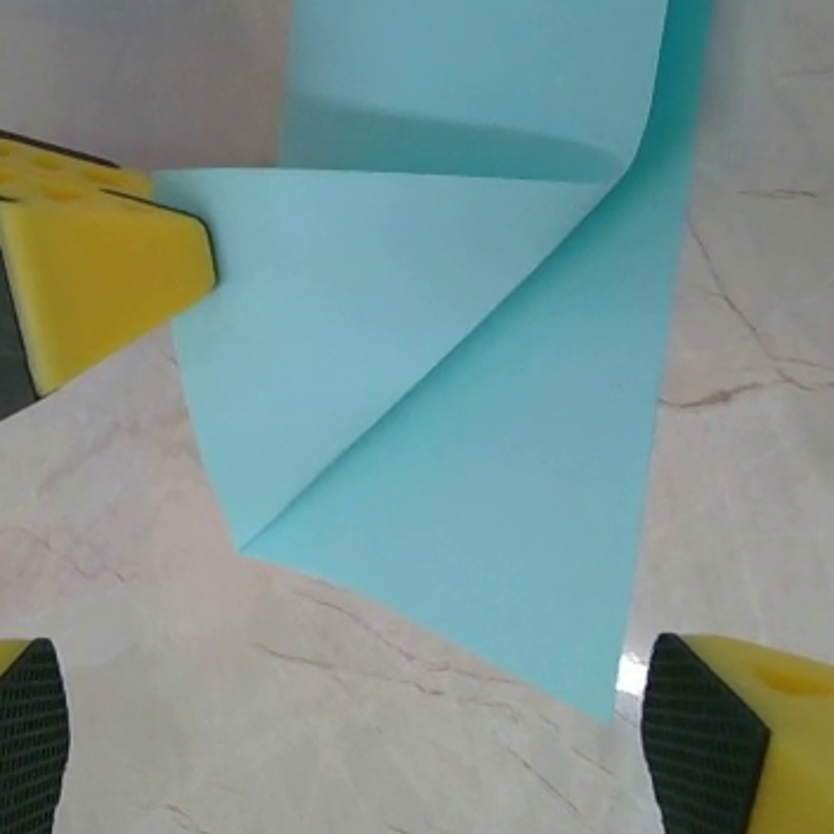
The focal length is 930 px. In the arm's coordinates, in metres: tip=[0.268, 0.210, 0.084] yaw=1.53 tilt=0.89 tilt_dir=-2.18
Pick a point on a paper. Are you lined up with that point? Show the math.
Paper: at (426, 343)
Where the gripper would land if lowered straight down: (700, 545)
Offset right in the image ≈ -0.049 m
Offset up in the image ≈ 0.031 m
Image right, in the arm's axes = (cos(yaw), sin(yaw)) = (cos(1.53), sin(1.53)) = (0.041, 0.999)
Image up, in the arm's axes = (-sin(yaw), cos(yaw)) = (-0.999, 0.041)
Move = offset right * image right + offset up * image up = -0.049 * (0.041, 0.999) + 0.031 * (-0.999, 0.041) = (-0.033, -0.048) m
Goal = tip + move = (0.268, 0.210) + (-0.033, -0.048) = (0.235, 0.162) m
Distance to move = sqrt((-0.033)^2 + (-0.048)^2) = 0.058 m
Lined up (within 0.02 m)? 0.058 >= 0.02, so no
